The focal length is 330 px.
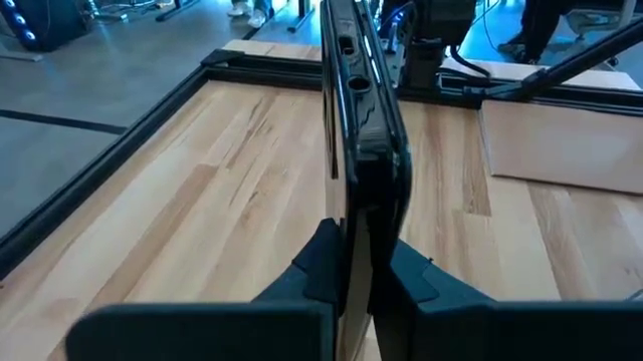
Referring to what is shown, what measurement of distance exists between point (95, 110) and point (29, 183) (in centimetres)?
72.8

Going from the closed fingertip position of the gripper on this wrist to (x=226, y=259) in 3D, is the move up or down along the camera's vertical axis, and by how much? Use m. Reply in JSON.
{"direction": "down", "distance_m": 0.056}

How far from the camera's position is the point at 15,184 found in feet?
5.819

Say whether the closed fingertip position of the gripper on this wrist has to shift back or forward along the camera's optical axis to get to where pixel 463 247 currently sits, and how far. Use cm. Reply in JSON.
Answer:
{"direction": "forward", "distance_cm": 20.9}

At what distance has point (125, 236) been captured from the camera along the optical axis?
34.1cm

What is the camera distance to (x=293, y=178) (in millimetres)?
394

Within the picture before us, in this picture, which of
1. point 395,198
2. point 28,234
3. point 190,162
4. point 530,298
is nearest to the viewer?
point 395,198

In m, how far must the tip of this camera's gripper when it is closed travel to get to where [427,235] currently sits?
0.243

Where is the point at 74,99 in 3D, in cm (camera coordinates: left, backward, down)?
(186.6, -241.0, -62.4)

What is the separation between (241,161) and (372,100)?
0.366 metres

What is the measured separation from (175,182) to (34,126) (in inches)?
99.48

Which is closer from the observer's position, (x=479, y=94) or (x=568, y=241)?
(x=568, y=241)

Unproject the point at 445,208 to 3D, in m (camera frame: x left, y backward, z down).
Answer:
(-0.133, -0.355, 0.027)

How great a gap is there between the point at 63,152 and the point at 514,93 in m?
2.382

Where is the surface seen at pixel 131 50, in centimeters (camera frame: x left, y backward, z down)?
(180.2, -301.2, -123.9)

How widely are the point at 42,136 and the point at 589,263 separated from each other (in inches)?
108.17

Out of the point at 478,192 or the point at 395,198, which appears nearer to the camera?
the point at 395,198

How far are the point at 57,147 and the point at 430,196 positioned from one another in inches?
95.03

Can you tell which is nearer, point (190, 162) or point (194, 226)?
point (194, 226)

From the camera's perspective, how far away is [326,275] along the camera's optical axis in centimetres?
6.8

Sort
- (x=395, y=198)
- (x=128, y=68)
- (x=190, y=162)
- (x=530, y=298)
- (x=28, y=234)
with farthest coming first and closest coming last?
1. (x=128, y=68)
2. (x=190, y=162)
3. (x=28, y=234)
4. (x=530, y=298)
5. (x=395, y=198)

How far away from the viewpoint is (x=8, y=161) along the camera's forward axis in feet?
6.273

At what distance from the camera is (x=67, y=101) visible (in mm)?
2389

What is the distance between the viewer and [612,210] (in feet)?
1.138

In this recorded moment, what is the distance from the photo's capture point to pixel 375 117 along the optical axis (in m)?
0.069

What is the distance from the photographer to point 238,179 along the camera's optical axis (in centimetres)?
39.5

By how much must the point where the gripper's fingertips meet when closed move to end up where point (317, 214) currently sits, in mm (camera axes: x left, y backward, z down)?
(17, -245, 15)
